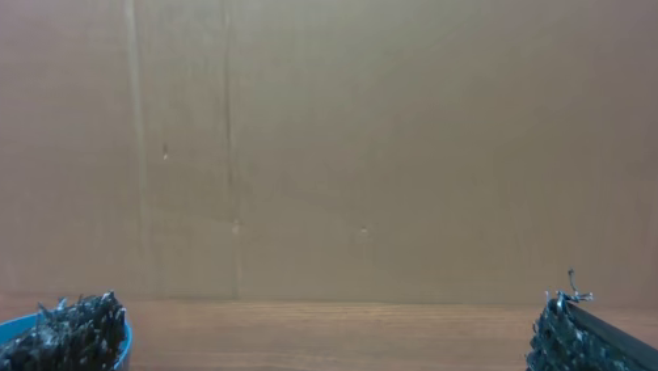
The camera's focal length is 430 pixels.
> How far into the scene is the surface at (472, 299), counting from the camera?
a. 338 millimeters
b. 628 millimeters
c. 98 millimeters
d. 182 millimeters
b.
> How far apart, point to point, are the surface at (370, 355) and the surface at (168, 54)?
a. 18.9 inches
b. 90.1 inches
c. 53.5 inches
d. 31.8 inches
a.
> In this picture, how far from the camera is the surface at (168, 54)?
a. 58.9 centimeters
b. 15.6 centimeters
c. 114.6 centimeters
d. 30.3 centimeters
a.
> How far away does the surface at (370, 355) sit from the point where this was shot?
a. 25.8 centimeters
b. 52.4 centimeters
b.
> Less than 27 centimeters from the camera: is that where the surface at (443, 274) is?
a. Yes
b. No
b.
